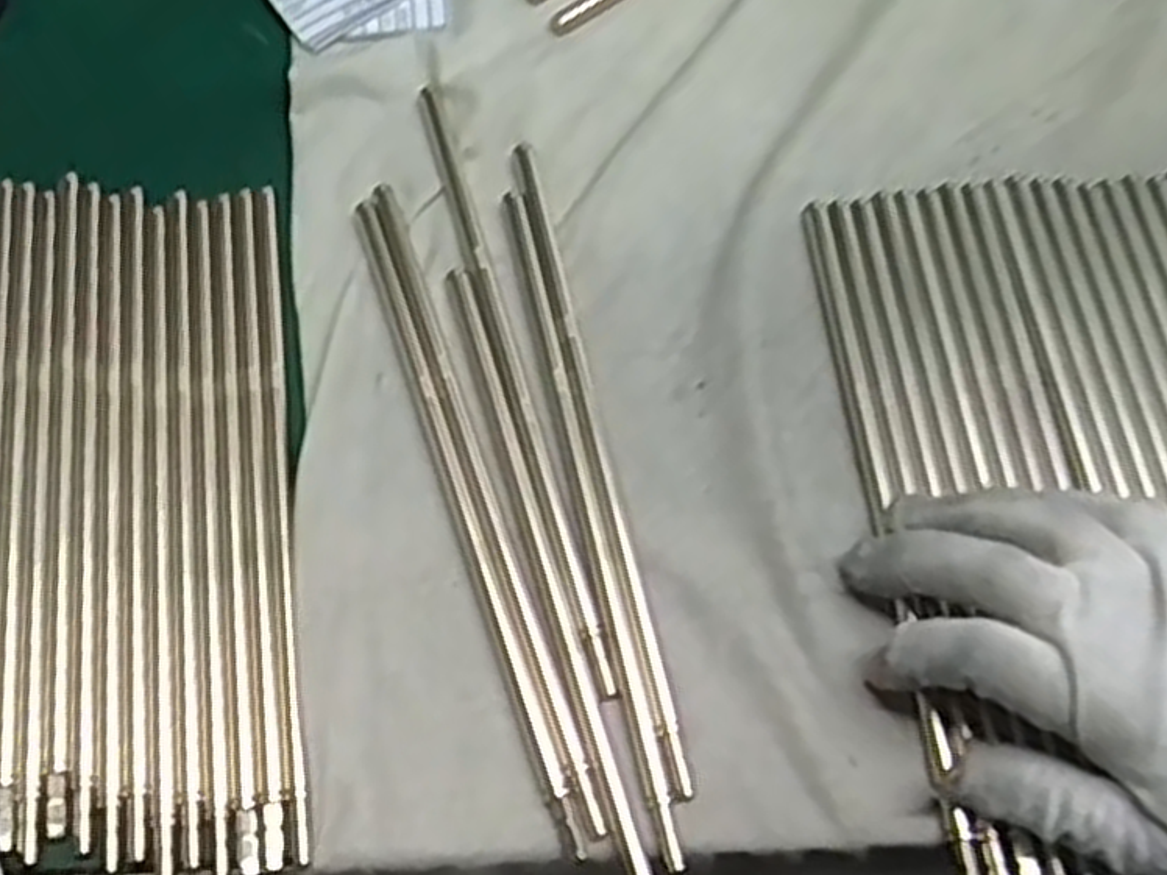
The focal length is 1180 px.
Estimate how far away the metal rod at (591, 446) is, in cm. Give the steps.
Opposite edges: (513, 161), (680, 800)
Real span ≈ 21.5 cm
Apparent span = sqrt((680 - 513)^2 + (800 - 161)^2) = 660 px
Distance from the camera = focal length * real span / apparent span = 1180 * 21.5 / 660 = 38.4 cm
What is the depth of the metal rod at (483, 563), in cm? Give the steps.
Opposite edges: (367, 196), (590, 852)
Real span ≈ 22.3 cm
Apparent span = sqrt((590 - 367)^2 + (852 - 196)^2) = 693 px
Distance from the camera = focal length * real span / apparent span = 1180 * 22.3 / 693 = 38.0 cm
